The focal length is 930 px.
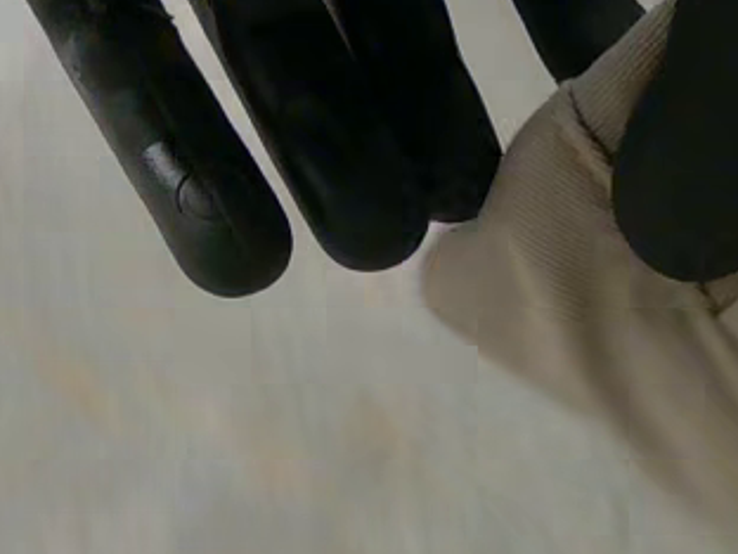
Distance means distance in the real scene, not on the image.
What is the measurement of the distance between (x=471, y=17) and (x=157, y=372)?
1.009ft

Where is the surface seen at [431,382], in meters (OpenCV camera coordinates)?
(0.039, 0.065, 0.570)

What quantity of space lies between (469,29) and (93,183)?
27.0 cm

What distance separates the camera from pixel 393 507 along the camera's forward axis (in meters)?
0.559

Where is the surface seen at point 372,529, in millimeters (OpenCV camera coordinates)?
(3, 151, 560)

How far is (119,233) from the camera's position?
631 millimetres

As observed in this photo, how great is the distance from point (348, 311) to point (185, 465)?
138mm

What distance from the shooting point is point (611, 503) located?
0.534 m

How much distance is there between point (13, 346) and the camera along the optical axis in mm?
629

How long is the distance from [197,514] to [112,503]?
0.182 ft

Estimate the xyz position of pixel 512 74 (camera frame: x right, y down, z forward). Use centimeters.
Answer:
(9.4, -13.2, 60.0)

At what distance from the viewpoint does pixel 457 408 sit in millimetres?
564

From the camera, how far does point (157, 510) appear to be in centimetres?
58.9

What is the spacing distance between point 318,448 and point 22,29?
0.362 meters

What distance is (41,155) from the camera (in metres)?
0.654

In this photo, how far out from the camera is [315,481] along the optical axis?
572mm

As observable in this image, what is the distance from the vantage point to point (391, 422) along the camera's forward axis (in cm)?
57.0
